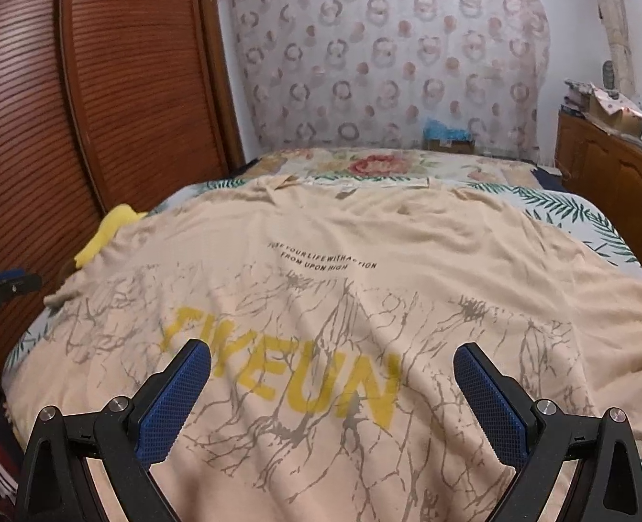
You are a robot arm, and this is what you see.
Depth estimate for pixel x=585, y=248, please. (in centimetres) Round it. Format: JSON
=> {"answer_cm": 20}
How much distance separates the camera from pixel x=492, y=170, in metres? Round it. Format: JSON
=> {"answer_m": 1.08}
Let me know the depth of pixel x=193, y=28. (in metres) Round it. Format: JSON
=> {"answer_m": 0.92}
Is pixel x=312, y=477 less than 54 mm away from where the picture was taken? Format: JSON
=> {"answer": false}
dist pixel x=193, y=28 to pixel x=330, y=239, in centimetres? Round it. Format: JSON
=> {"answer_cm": 133}
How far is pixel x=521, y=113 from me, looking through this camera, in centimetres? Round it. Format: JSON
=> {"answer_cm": 147}
